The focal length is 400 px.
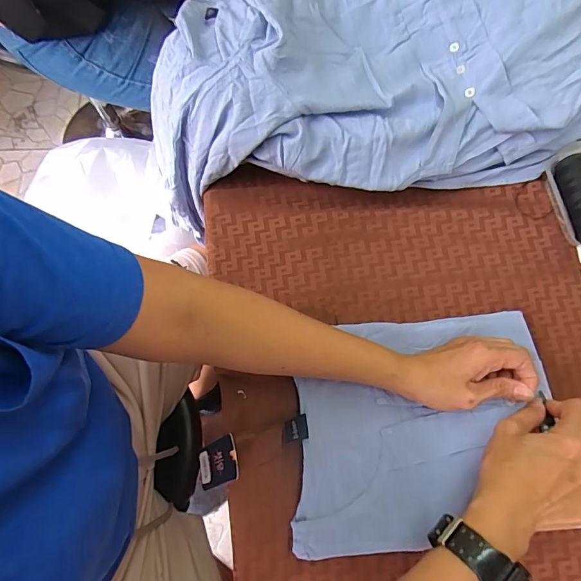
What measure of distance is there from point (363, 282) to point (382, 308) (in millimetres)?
39

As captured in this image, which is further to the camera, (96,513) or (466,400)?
(466,400)

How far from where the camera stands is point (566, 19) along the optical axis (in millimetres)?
460

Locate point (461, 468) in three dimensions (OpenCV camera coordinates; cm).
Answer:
(16.4, 17.1, 38.7)

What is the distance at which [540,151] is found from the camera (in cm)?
49.1

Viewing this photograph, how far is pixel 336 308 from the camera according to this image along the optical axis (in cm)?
47.3

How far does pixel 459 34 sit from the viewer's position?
1.563 feet

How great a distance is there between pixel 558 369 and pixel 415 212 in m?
0.241

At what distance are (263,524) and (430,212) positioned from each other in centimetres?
40.2

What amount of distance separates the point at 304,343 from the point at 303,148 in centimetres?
22.3

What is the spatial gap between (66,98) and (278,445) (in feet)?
4.610

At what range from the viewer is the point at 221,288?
1.156ft

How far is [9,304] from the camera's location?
24.9 centimetres

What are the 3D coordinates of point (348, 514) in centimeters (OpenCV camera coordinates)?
(5.5, 21.2, 38.3)

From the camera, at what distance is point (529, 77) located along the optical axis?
456 millimetres

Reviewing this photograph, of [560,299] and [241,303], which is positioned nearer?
[241,303]

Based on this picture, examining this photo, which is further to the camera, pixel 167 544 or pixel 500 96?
pixel 167 544

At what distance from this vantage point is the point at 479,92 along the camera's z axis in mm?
455

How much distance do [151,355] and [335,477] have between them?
0.216 meters

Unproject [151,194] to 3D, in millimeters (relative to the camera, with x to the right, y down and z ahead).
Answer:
(-268, -185, 778)

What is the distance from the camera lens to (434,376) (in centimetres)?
39.0

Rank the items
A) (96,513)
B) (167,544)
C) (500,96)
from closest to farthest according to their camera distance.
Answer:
(96,513)
(500,96)
(167,544)

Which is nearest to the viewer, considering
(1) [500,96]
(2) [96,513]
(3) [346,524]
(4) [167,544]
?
(2) [96,513]
